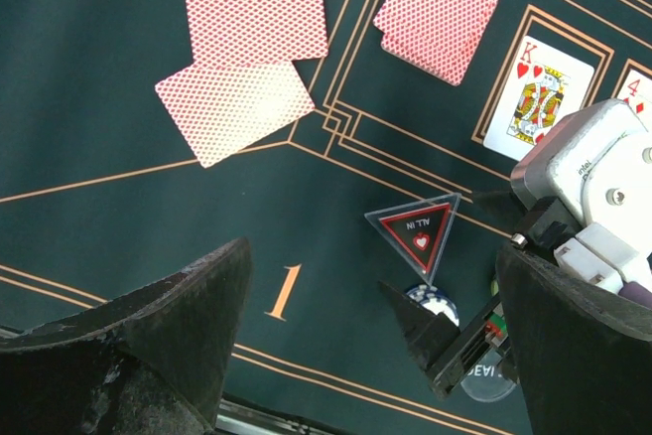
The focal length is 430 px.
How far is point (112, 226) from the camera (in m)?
0.289
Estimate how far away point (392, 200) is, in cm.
31.5
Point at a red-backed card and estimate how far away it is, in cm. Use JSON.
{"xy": [254, 5], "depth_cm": 27.8}
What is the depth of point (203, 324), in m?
0.106
